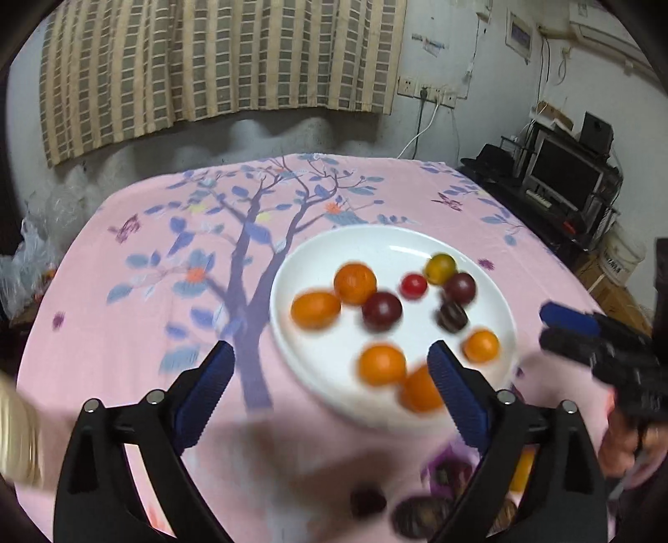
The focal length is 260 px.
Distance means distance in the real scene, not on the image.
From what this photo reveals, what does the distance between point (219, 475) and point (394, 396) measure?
0.15 m

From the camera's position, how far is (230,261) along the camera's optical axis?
29.2cm

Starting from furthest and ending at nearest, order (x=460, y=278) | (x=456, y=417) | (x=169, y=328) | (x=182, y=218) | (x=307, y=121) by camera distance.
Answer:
1. (x=307, y=121)
2. (x=182, y=218)
3. (x=460, y=278)
4. (x=169, y=328)
5. (x=456, y=417)

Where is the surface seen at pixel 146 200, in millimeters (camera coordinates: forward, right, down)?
(379, -346, -140)

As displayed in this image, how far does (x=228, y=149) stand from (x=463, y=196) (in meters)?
0.82

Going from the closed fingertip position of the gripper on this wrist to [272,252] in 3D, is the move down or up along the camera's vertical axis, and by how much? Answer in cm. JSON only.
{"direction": "up", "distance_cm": 6.3}

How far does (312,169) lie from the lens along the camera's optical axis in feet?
1.60

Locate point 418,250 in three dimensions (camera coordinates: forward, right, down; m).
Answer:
(0.322, 0.116, -0.032)

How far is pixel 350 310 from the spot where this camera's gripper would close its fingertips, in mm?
125

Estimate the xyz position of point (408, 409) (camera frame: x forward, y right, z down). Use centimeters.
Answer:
(17.3, 6.1, 10.4)

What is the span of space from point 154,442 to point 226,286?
0.763ft

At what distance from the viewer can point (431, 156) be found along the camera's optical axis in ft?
3.58

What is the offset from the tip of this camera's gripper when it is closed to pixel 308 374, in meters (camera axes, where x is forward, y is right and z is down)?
(0.043, -0.015, 0.036)

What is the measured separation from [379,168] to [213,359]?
0.57 metres

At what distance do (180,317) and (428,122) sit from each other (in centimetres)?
122.8

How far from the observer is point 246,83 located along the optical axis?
676 millimetres

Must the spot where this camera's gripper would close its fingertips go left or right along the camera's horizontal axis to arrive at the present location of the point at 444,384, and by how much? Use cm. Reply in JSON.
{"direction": "right", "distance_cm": 4.6}

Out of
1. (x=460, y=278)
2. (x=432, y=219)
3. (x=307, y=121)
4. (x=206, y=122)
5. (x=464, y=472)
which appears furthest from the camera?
(x=307, y=121)

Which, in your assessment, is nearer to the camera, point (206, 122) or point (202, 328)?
point (202, 328)

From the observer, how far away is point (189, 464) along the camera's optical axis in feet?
0.43

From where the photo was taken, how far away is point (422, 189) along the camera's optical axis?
1.666 feet

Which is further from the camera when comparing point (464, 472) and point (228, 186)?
point (228, 186)

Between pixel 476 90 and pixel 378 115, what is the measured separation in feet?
1.96

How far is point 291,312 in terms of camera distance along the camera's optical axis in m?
0.22

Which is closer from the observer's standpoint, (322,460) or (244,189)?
(322,460)

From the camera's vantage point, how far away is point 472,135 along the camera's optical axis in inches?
41.86

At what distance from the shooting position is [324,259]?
29.0 centimetres
